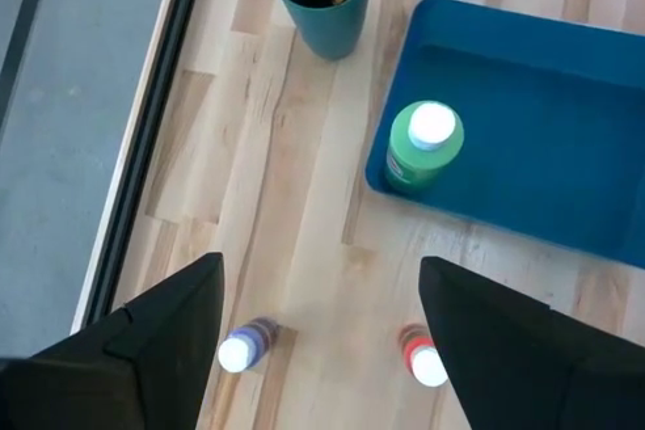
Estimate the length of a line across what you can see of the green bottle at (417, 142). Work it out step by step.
Real size ~ 4.6 cm
Edges: (395, 120), (442, 168)
Size in pixels = sqrt((442 - 395)**2 + (168 - 120)**2) = 67 px
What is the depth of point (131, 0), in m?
1.492
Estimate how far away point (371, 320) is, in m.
0.417
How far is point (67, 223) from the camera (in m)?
1.439
